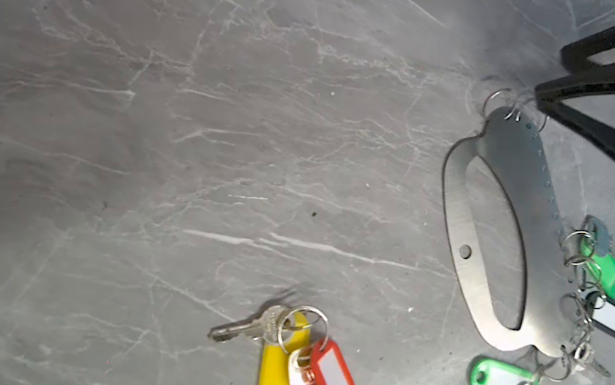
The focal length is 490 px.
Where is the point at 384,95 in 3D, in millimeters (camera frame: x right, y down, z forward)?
(47, -54, 289)

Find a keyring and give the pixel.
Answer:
[538, 207]

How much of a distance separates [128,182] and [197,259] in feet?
0.149

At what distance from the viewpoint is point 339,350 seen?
261 millimetres

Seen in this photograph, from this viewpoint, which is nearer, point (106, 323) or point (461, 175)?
point (106, 323)

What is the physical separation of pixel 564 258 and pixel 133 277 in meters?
0.253

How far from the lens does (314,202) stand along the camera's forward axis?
0.889ft

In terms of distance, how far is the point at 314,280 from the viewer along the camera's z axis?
0.870 ft

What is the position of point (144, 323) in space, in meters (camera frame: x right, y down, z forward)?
(-0.070, 0.056, 0.246)

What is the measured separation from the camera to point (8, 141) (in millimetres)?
246

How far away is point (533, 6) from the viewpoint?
32.6cm

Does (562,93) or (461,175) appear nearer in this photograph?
(562,93)

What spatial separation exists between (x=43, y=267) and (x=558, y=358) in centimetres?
28.3

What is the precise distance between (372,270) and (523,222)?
10.8 centimetres

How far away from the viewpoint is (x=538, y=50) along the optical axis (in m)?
0.322

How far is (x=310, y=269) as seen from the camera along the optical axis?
0.265 m

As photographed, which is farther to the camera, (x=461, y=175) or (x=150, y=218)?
(x=461, y=175)

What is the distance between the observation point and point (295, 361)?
0.251 m
